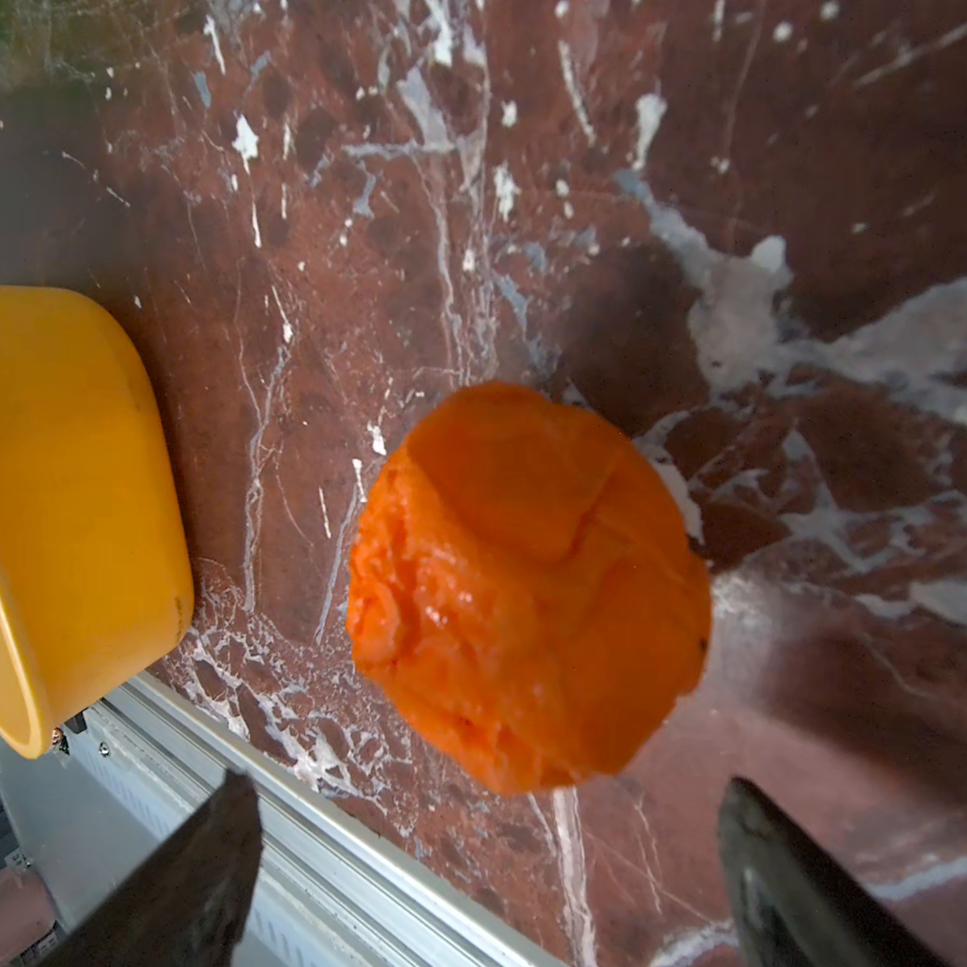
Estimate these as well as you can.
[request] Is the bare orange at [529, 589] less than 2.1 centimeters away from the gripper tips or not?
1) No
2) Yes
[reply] 1) No
